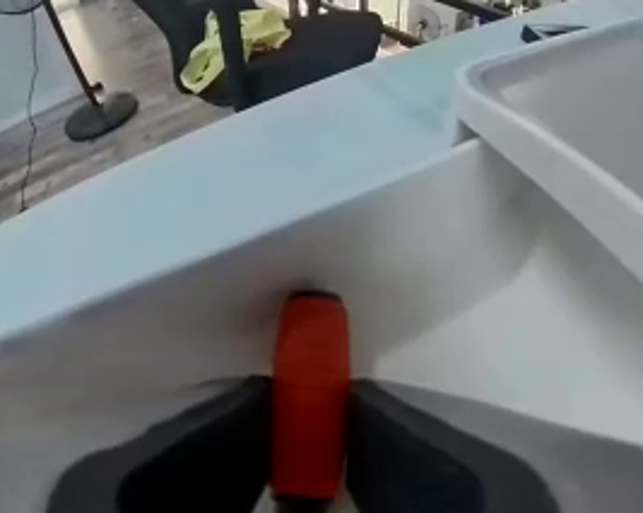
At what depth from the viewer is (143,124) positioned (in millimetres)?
1615

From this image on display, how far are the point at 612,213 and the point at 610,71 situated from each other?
8.6cm

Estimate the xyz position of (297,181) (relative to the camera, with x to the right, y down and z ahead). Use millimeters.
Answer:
(-13, -41, 196)

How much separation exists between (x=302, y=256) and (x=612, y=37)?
0.511 ft

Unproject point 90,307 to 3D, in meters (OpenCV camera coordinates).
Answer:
(-0.058, 0.014, 0.082)

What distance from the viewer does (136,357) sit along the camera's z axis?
97mm

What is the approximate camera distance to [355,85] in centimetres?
24.8

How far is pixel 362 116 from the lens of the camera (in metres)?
0.227

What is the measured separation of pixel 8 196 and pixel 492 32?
194.1cm

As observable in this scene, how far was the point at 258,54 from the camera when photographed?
0.942 meters

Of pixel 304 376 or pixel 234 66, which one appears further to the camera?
pixel 234 66

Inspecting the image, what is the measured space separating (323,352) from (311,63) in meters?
0.937

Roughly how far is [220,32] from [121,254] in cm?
79.4

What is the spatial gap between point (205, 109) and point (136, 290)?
5.971 feet

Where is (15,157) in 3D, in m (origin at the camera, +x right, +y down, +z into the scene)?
(-1.627, -0.474, 1.511)

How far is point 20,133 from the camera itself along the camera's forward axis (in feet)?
5.365

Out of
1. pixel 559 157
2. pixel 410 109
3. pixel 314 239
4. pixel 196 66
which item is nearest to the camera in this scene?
pixel 559 157

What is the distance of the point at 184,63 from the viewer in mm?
988

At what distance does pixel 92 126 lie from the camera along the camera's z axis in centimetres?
156.6

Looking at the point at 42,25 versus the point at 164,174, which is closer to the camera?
the point at 164,174

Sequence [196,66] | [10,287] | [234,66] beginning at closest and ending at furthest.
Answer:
[10,287] → [234,66] → [196,66]

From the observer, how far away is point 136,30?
7.938 ft

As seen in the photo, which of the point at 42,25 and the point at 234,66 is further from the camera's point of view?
the point at 42,25
